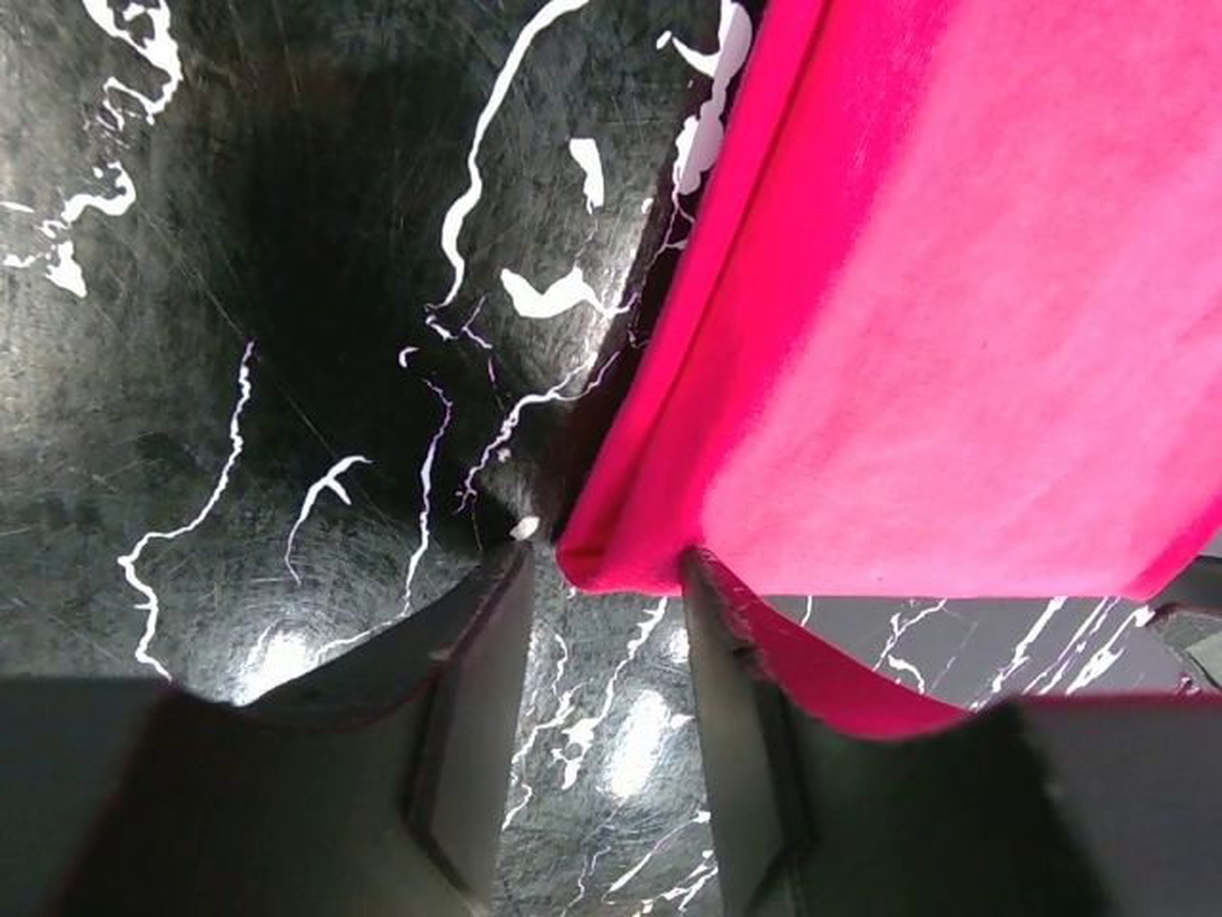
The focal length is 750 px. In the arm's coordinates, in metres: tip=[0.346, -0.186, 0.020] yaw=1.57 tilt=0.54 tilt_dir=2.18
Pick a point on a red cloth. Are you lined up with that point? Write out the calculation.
Red cloth: at (930, 377)
Going straight down, the gripper lands at: (604, 562)
Offset right in the picture ≈ 0.070 m
Offset up in the picture ≈ 0.030 m
Picture right, in the arm's axes = (cos(yaw), sin(yaw)) = (cos(1.57), sin(1.57)) = (0.001, 1.000)
Picture up, in the arm's axes = (-sin(yaw), cos(yaw)) = (-1.000, 0.001)
Move = offset right × picture right + offset up × picture up = 0.070 × (0.001, 1.000) + 0.030 × (-1.000, 0.001) = (-0.030, 0.070) m
Goal = tip + move = (0.346, -0.186) + (-0.030, 0.070) = (0.316, -0.116) m
Distance to move = √((-0.030)² + 0.070²) = 0.076 m
Lined up (within 0.02 m)? 0.076 ≥ 0.02, so no
